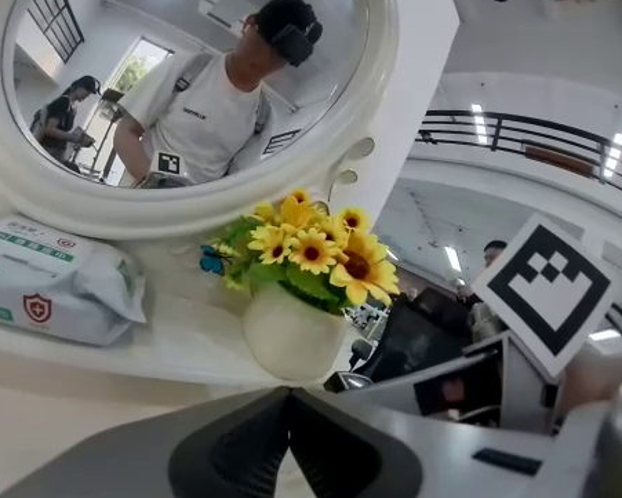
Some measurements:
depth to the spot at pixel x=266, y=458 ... 64 mm
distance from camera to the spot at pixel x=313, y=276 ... 168 mm
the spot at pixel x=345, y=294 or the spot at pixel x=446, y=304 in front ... the spot at pixel x=345, y=294
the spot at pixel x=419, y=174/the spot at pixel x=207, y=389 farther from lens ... the spot at pixel x=419, y=174
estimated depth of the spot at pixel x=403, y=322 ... 1124 mm
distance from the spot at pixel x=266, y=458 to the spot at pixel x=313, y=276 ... 128 mm
